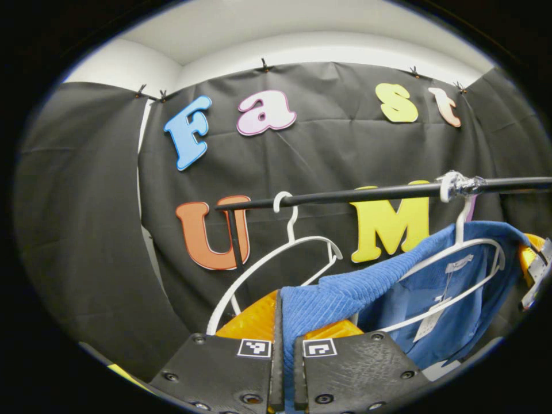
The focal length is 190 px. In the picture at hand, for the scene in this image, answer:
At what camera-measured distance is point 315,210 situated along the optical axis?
0.558 meters

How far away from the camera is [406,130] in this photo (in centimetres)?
49.5

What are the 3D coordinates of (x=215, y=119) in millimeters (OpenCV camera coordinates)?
(-233, -375, 598)

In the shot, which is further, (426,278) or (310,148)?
(310,148)

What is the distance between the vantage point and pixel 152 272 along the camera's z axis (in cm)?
57.7

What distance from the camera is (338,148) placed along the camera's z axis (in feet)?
1.767

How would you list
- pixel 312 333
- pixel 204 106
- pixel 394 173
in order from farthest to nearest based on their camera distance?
1. pixel 204 106
2. pixel 394 173
3. pixel 312 333

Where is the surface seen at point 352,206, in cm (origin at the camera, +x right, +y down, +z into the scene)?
(23.9, -0.4, 54.3)

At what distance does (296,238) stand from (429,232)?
509 mm

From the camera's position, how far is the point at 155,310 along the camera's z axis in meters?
0.516

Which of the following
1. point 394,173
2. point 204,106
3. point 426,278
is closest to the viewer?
point 426,278

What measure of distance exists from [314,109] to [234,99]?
31.6 cm

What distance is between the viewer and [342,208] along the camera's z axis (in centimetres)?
54.7

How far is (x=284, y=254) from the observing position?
1.893 feet

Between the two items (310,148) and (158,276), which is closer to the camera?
(310,148)

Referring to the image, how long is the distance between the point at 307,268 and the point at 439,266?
481mm

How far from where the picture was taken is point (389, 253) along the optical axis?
1.745 ft

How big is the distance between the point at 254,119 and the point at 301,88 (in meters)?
0.238

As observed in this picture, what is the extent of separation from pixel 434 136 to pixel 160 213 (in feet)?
3.746

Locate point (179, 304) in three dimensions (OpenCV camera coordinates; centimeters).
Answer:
(-46.2, 50.8, 66.0)

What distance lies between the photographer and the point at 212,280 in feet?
2.051

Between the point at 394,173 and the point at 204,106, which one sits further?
the point at 204,106

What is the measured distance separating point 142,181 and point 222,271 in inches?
21.43
